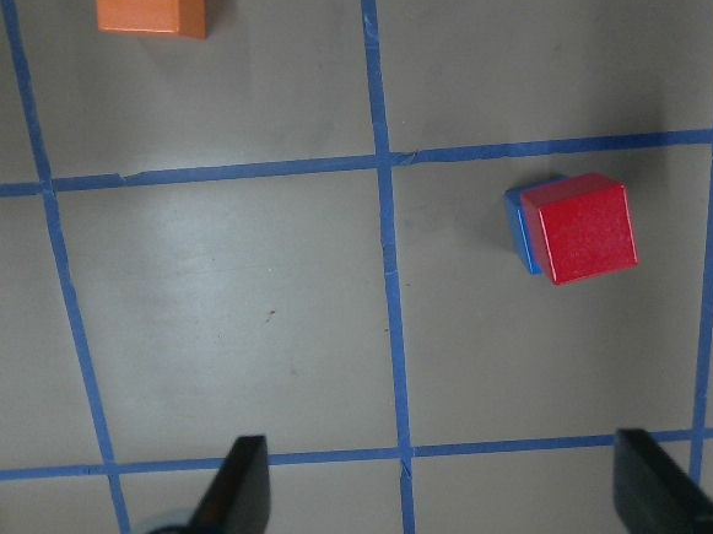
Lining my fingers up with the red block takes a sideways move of 9 cm to the right.
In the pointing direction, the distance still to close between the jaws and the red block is 17 cm.
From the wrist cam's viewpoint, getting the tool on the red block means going up.
